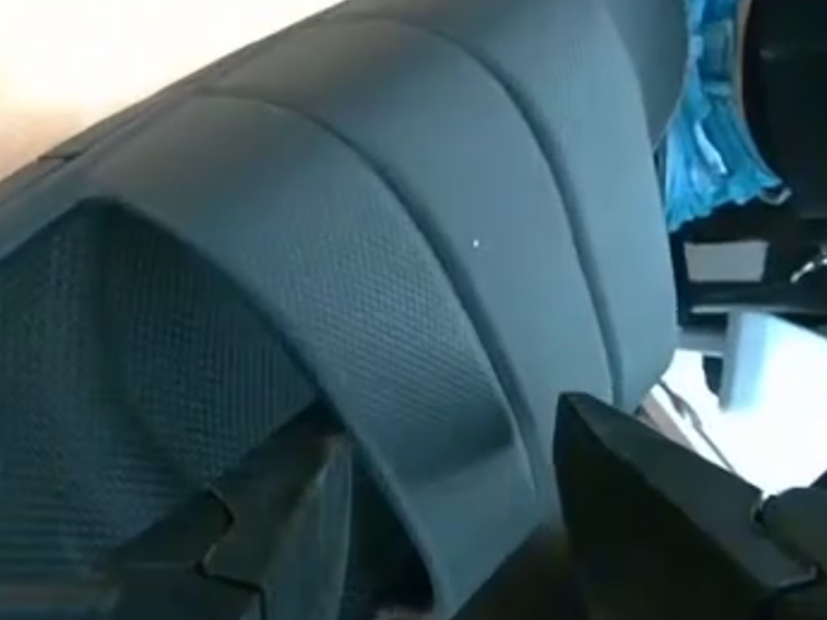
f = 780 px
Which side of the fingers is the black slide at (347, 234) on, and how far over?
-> left by 1.2 centimetres
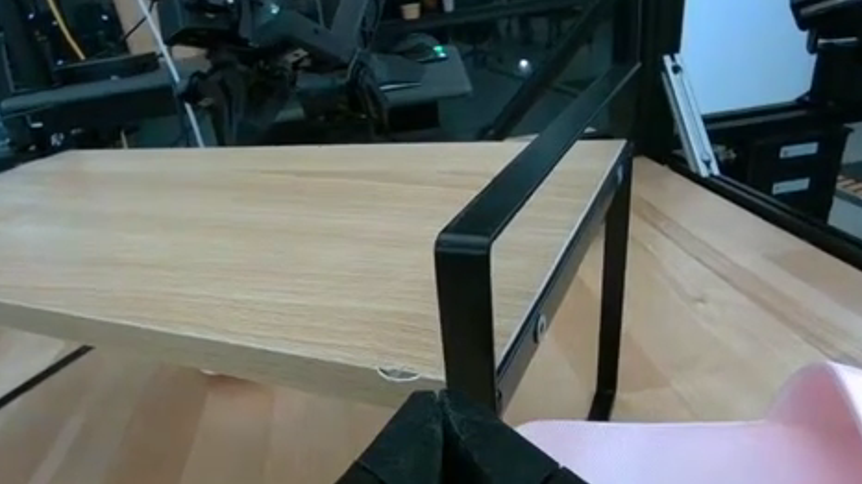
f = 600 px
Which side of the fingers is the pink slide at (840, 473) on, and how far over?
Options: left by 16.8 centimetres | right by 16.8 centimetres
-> right by 16.8 centimetres
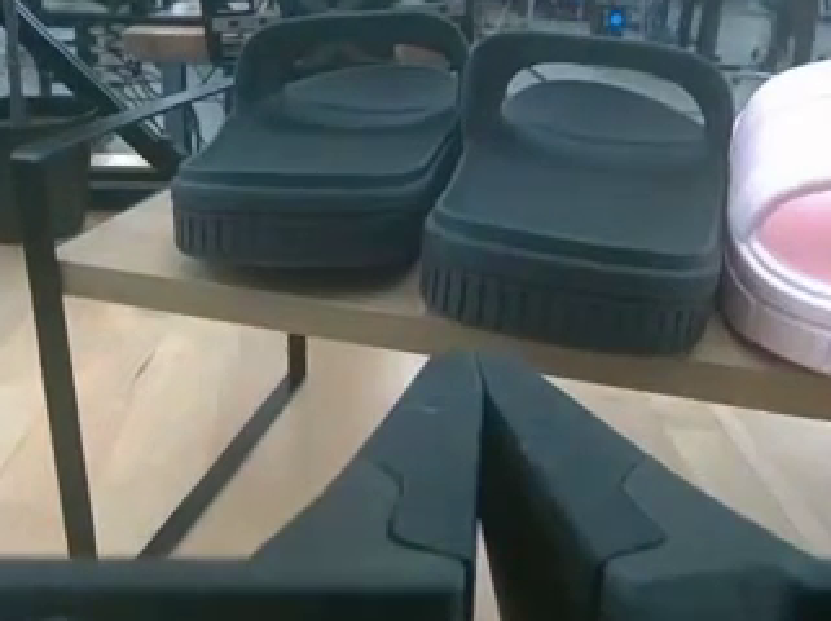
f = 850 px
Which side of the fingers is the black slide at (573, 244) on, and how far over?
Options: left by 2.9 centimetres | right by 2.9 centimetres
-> right by 2.9 centimetres
